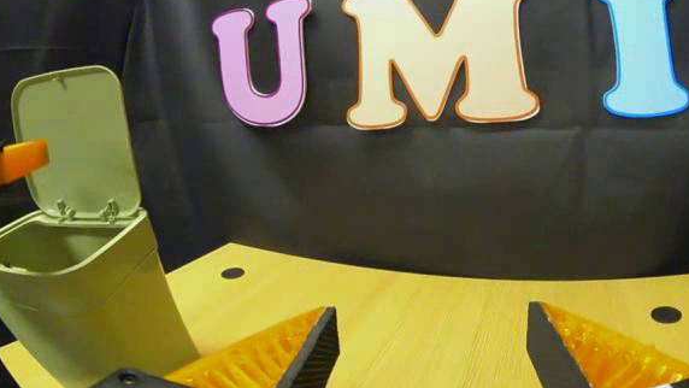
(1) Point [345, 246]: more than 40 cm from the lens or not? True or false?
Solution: True
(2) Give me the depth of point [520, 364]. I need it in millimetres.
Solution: 495
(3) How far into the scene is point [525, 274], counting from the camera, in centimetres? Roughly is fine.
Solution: 75
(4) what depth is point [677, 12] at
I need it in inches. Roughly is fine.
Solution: 18
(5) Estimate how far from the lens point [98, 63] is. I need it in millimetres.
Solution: 1068
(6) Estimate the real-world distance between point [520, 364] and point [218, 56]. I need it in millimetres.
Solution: 1035
